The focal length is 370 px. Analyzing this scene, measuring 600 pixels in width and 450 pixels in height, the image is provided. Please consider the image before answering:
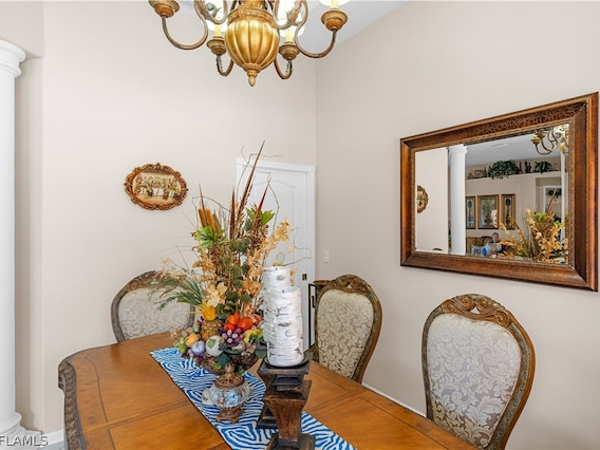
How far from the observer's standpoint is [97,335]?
9.05ft

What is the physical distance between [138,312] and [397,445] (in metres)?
1.85

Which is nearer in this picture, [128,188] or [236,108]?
[128,188]

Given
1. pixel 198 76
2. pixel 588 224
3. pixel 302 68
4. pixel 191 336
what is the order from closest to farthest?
pixel 191 336
pixel 588 224
pixel 198 76
pixel 302 68

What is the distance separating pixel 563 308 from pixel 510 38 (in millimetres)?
1614

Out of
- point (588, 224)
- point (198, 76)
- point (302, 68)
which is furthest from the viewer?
point (302, 68)

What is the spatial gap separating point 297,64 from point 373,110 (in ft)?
3.51

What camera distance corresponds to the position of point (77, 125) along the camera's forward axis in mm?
2669

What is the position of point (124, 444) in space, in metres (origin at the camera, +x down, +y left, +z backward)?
(0.68, 0.55, -1.16)

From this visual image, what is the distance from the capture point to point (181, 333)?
56.7 inches

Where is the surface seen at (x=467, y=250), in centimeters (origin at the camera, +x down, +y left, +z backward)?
(17, -113, -244)

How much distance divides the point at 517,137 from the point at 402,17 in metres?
1.41

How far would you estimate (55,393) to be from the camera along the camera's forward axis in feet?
8.49

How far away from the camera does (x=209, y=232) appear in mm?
1383

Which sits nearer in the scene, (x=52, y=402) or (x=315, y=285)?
(x=52, y=402)

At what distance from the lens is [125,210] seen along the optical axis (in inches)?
113

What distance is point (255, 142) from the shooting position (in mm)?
3487

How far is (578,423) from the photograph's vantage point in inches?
75.1

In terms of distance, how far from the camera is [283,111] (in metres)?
3.65

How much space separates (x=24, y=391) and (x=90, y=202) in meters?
1.38

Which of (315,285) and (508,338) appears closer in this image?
(508,338)

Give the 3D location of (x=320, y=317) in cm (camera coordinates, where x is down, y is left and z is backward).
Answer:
(60, -13, -237)

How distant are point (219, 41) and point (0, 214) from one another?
182 centimetres
